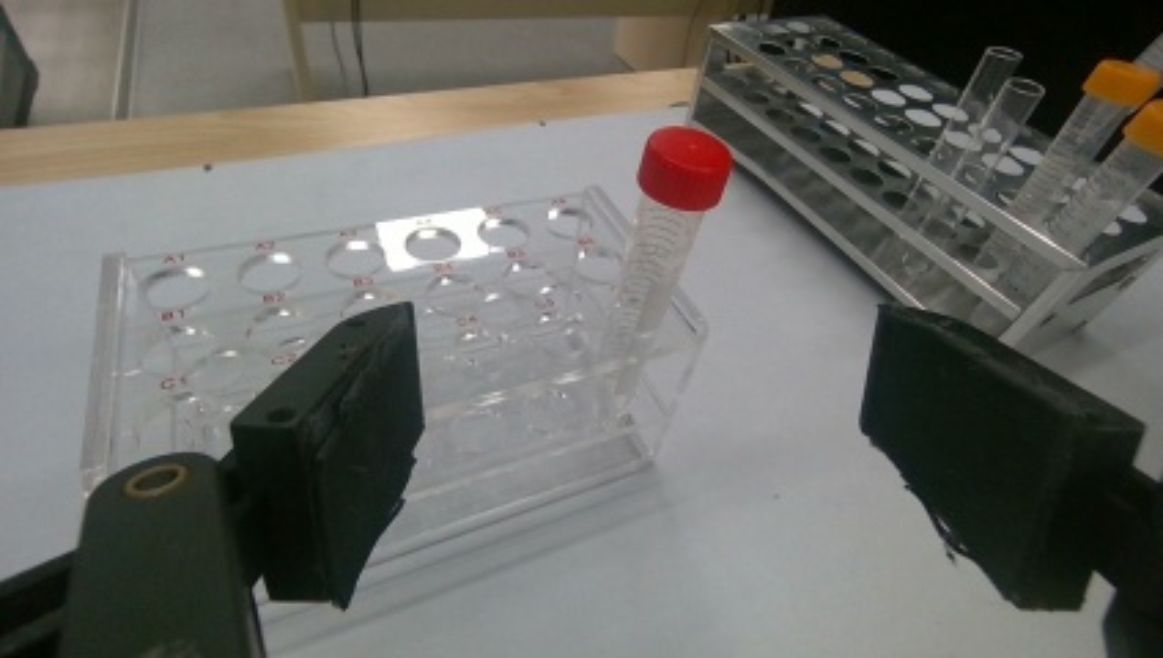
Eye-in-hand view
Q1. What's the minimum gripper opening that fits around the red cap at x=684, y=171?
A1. 0.8in

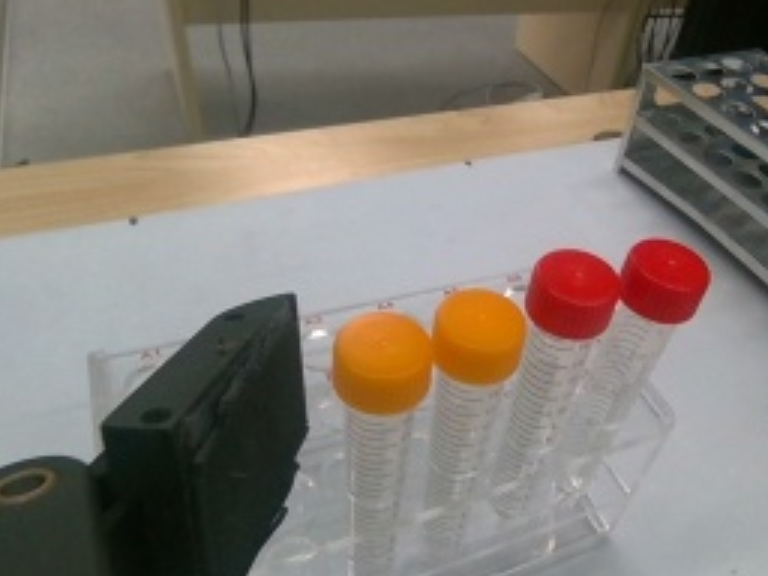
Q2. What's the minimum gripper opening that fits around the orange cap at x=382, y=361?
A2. 0.8in

